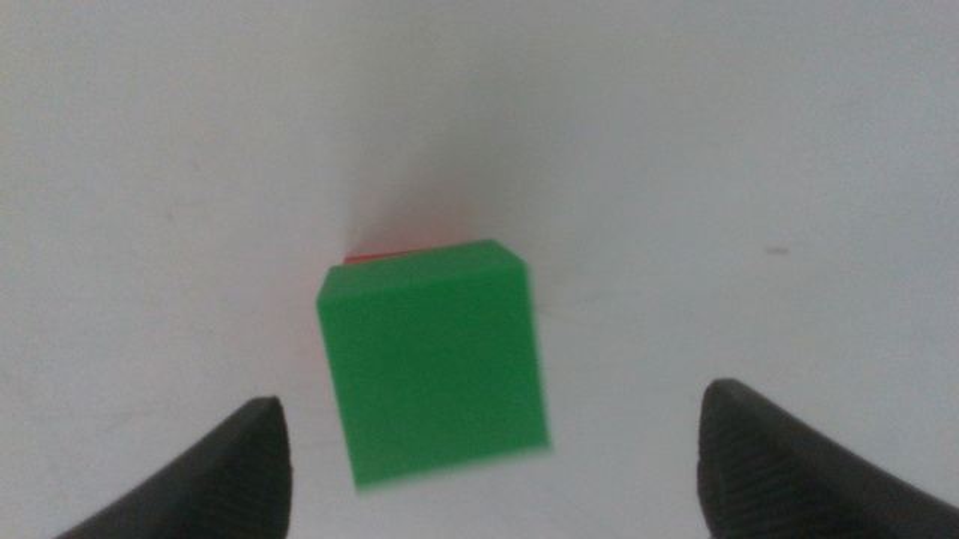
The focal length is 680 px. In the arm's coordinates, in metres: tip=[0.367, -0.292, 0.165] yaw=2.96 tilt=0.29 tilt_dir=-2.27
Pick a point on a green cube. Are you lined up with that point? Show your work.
Green cube: at (432, 360)
Where the gripper would land: (479, 377)
Error right in the picture ≈ -0.010 m
Error up in the picture ≈ 0.005 m
Picture right, in the arm's axes = (cos(yaw), sin(yaw)) = (cos(2.96), sin(2.96)) = (-0.984, 0.181)
Picture up, in the arm's axes = (-sin(yaw), cos(yaw)) = (-0.181, -0.984)
Move = error right × picture right + error up × picture up = -0.010 × (-0.984, 0.181) + 0.005 × (-0.181, -0.984) = (0.009, -0.007) m
Target = tip + move = (0.367, -0.292) + (0.009, -0.007) = (0.376, -0.299) m
Length of the move = √(0.009² + (-0.007)²) = 0.011 m
Lined up (within 0.02 m)? 0.011 < 0.02, so yes
